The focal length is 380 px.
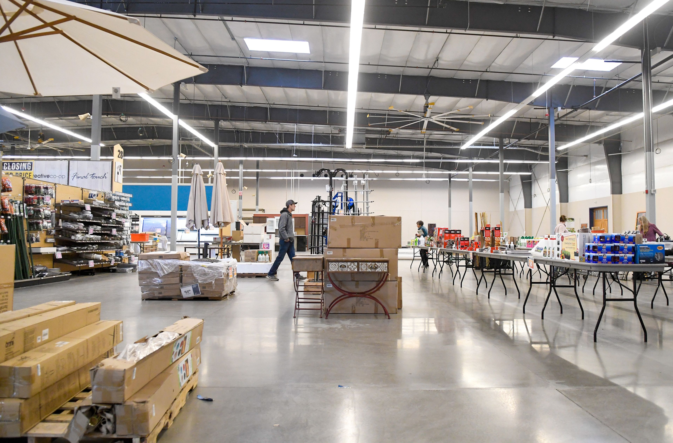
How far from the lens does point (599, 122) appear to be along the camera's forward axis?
1496 cm

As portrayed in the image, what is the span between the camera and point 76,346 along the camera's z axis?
2002 mm

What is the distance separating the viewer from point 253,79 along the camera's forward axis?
10.6m

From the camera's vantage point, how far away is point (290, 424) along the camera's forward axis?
1.98m

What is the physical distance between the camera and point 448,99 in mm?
12641

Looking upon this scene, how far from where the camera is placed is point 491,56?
957cm

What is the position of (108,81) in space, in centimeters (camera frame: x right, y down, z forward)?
(-180, -110, 298)

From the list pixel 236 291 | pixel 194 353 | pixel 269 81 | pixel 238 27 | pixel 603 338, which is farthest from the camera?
pixel 269 81

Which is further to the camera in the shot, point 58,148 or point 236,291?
point 58,148

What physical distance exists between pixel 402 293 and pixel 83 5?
5.28m

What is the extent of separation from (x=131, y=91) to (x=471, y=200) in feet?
61.6

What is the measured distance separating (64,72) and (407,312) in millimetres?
4347

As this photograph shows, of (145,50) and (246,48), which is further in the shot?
(246,48)

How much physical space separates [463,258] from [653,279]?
5.32m

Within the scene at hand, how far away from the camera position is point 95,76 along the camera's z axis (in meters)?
2.93

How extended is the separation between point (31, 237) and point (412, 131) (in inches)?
532

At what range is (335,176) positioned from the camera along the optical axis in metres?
10.7

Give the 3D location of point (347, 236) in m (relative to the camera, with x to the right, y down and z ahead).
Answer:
(0.15, 0.19, 4.85)

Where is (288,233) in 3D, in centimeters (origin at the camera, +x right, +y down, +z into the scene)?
(-93, 24, 730)

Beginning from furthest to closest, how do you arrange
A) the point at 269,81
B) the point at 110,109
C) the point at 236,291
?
the point at 110,109, the point at 269,81, the point at 236,291

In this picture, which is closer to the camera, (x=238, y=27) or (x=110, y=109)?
(x=238, y=27)

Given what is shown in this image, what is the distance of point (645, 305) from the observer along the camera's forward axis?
5512 millimetres

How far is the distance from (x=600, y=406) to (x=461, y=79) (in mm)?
10515
